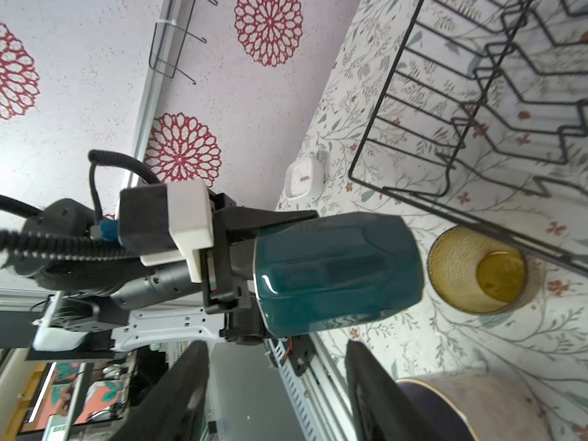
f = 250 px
1. Is the gap between the fingertips and the dish rack at (501, 121) smaller than 20 centimeters?
No
